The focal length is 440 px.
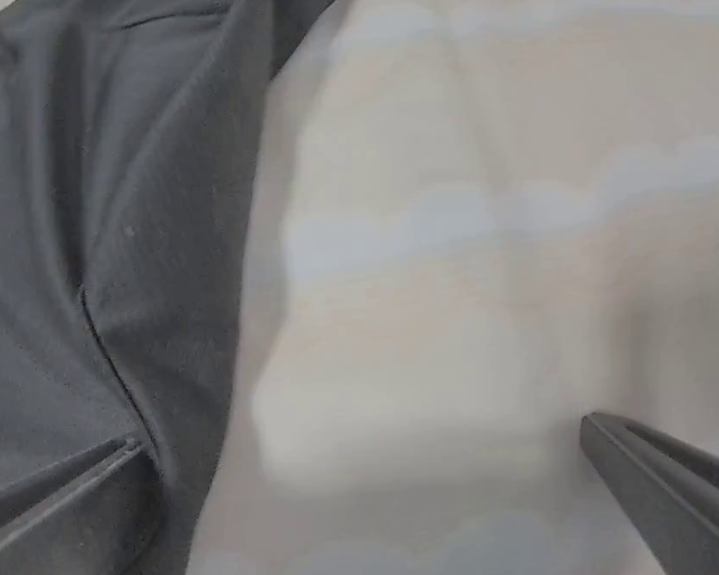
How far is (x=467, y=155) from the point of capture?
4.38 inches

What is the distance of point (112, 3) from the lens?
0.152m

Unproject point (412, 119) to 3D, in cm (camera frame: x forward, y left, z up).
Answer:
(11.8, -1.5, 4.7)

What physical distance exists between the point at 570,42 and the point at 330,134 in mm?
86

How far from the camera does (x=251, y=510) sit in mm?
88

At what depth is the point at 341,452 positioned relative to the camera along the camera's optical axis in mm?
90

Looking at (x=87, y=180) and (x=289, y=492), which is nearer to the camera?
(x=289, y=492)

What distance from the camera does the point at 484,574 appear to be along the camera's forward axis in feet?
0.257

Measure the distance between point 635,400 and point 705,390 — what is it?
18mm

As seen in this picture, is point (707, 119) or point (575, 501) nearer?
point (575, 501)

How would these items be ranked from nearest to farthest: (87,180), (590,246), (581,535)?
(581,535), (590,246), (87,180)

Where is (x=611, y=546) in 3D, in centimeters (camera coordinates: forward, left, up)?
(7.6, -4.9, -5.3)

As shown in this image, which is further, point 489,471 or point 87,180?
point 87,180

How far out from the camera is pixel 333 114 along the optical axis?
12.2 centimetres

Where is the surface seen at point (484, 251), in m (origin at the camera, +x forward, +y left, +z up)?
(0.101, -0.029, 0.008)

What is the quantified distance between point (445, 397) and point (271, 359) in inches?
1.51

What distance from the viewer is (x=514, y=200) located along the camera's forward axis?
0.344 ft

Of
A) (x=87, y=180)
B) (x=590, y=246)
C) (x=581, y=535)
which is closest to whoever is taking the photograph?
(x=581, y=535)

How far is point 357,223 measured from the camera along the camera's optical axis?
10.8cm

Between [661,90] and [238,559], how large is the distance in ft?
0.547

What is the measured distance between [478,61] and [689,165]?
0.070 m

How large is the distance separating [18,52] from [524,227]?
21.0 centimetres

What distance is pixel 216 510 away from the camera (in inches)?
3.47
